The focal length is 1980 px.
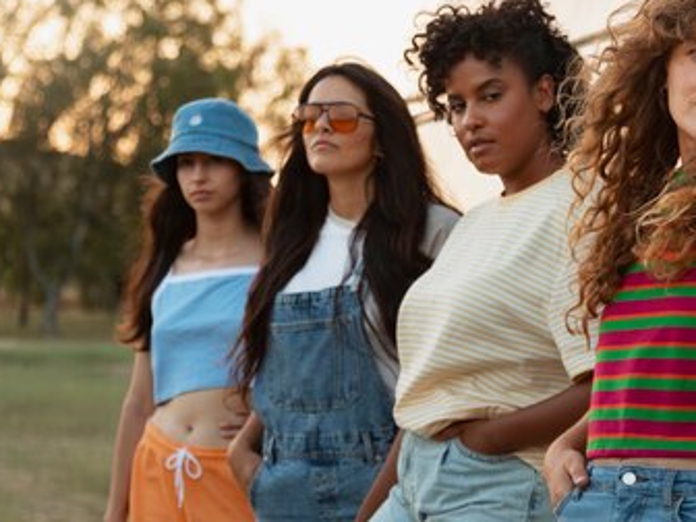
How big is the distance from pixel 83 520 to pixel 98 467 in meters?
3.62

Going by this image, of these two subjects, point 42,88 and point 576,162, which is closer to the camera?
point 576,162

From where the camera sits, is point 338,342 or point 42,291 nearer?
point 338,342

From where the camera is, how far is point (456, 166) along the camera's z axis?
5.62m

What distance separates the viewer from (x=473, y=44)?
3.87 meters

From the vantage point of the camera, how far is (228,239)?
5.49 m

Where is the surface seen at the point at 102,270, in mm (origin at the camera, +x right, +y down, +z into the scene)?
(-7372, 275, 59947)

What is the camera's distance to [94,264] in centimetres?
5970

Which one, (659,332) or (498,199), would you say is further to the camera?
(498,199)

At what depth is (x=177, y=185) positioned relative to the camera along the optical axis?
5.71m

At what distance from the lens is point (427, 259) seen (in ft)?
14.8

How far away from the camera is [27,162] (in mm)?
57531

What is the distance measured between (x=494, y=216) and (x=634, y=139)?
59cm

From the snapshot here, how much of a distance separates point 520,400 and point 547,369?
76mm

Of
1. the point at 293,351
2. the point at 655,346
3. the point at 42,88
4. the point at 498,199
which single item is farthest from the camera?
the point at 42,88

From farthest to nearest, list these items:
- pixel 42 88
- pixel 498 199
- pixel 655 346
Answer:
pixel 42 88, pixel 498 199, pixel 655 346

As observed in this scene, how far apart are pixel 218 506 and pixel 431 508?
5.25 feet

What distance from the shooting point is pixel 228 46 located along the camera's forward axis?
62017 mm

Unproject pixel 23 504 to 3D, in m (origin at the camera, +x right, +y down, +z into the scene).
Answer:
(-2.43, 1.83, 15.08)

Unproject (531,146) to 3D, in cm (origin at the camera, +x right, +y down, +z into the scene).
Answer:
(35, -22, 379)

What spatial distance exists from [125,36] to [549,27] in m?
55.6

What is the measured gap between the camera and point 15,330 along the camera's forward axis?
67.1 metres

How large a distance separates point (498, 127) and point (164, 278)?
1996 millimetres
